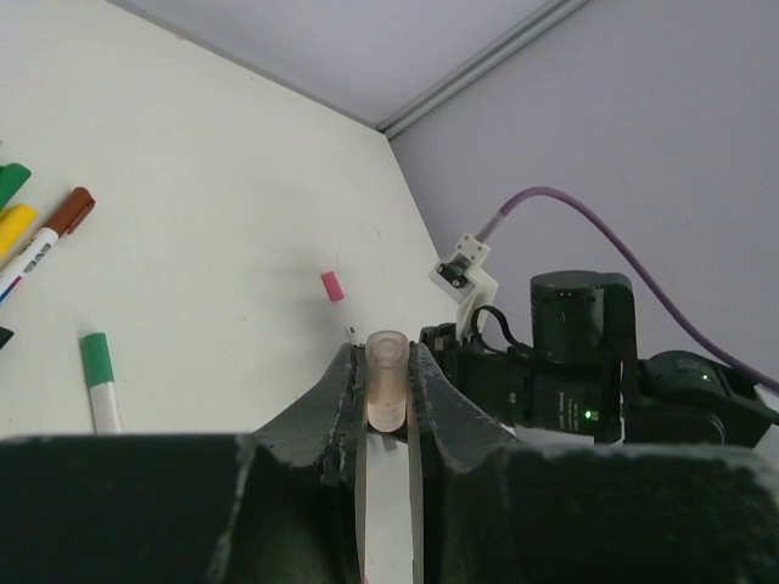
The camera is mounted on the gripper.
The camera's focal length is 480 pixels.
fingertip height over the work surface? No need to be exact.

0.20 m.

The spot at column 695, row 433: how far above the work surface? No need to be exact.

0.25 m.

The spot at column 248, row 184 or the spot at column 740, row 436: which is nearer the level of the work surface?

The spot at column 248, row 184.

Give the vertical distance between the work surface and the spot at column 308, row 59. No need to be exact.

0.03 m.

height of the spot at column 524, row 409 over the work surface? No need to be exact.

0.15 m.

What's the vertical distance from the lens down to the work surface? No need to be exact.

0.28 m.

